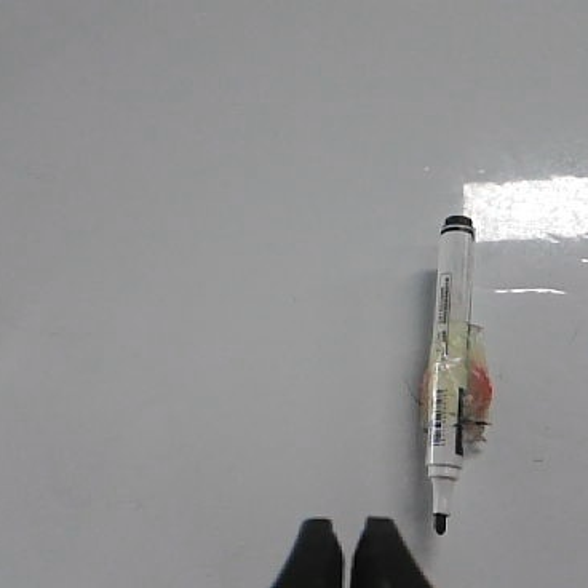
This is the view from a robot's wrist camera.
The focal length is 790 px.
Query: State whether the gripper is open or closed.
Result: Nearly closed, small gap
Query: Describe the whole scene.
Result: A white marker with black ends lies on a smooth, light grey surface, with clear tape and reddish patches around its middle. A bright light reflects off the surface on the right. Two dark gripper fingertips show at the bottom edge.
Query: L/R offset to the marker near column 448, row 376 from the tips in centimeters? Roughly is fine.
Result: Right 4 centimetres
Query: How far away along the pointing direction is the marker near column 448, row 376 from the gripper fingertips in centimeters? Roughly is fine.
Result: 20 centimetres
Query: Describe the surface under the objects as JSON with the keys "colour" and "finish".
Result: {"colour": "light grey", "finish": "smooth and glossy"}
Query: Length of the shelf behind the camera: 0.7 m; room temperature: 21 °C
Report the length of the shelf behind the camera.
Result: The shelf behind the camera is 0.7 m long.
